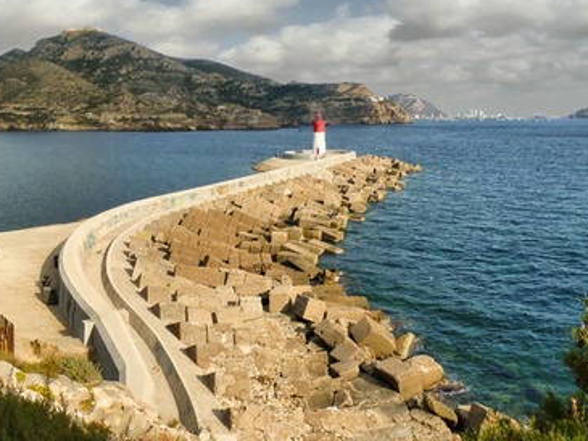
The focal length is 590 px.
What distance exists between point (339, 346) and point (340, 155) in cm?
5151

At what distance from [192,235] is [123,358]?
14.5m

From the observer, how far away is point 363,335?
1733 centimetres

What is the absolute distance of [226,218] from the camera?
3062cm

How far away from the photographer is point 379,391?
48.7ft

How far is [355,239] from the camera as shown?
116 ft

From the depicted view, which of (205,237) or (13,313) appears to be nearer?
(13,313)

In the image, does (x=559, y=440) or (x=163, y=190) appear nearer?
(x=559, y=440)

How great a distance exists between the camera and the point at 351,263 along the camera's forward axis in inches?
1176

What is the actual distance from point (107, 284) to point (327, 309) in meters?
6.91

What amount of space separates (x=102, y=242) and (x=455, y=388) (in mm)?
14061

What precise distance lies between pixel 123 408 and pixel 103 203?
127 feet

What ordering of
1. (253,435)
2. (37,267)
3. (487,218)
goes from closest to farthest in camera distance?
(253,435), (37,267), (487,218)

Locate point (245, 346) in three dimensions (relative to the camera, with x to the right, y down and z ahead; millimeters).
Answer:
(-1274, 3267, 15359)

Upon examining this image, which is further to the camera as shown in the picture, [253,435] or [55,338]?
[55,338]

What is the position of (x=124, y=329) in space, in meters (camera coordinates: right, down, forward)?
(-3.96, 2.55, 13.51)

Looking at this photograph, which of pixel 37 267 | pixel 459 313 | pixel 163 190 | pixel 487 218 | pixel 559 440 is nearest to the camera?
pixel 559 440

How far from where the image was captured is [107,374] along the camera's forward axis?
479 inches

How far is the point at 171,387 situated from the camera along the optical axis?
1244 centimetres

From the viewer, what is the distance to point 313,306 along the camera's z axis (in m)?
18.4

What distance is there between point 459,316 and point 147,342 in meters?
13.0

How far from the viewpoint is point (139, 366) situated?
1196cm

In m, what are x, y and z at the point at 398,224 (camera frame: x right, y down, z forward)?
(6.67, 0.25, 39.95)
